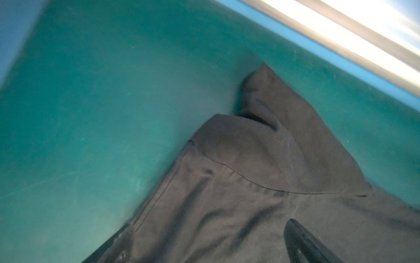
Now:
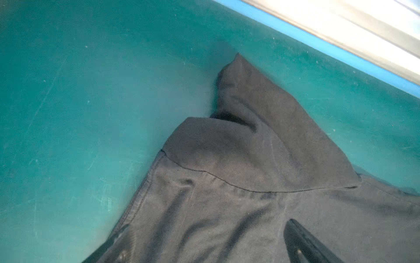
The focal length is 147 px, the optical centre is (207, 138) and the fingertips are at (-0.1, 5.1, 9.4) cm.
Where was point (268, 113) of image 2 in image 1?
[286, 118]
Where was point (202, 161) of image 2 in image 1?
[224, 154]
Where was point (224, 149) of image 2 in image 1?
[245, 145]
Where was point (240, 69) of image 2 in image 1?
[264, 76]
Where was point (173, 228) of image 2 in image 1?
[193, 212]
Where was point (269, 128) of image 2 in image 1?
[287, 130]
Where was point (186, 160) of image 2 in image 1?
[210, 151]
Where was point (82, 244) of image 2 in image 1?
[111, 217]
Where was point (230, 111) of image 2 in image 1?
[254, 112]
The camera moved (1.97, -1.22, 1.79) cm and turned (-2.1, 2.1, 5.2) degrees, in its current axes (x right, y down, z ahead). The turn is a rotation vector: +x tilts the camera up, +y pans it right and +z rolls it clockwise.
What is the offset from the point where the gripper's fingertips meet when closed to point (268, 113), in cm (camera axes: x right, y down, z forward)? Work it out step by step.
In image 1: (286, 118)
Lens distortion: small
With the camera's turn undone = (286, 118) rotated by (2.1, -2.1, -5.2) degrees = (277, 106)
Shift in x = 277 − 268 = 9 px, too small to triangulate
Depth by eye ≈ 16.8 cm
Right of the camera ≈ 6.9 cm
Down from the camera ≈ -2.7 cm
From the fingertips = (right, down, depth) − fingertips = (6.9, -2.7, 16.8) − (-0.1, 5.1, 9.4) = (7.0, -7.8, 7.4) cm
If I closed now, would that point be between the fingertips? no
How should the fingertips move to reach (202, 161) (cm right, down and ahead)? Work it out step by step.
In image 1: (224, 154)
Lens distortion: small
With the camera's turn undone = (224, 154) rotated by (2.1, -2.1, -5.2) degrees = (220, 147)
Shift in x = 220 − 202 = 18 px
Pixels from centre = 220 − 207 = 13 px
Depth = (focal length × move right − pixels from centre × move ahead) ÷ shift = (147 × 1.97 − 13 × 1.79) ÷ 18 = (289.59 − 23.27) ÷ 18 = 266.32 ÷ 18 = 14.8 cm
Right of the camera ≈ -0.6 cm
Down from the camera ≈ 2.1 cm
From the fingertips = (right, down, depth) − fingertips = (-0.6, 2.1, 14.8) − (-0.1, 5.1, 9.4) = (-0.5, -3.0, 5.4) cm
If I closed now, would that point be between the fingertips? no
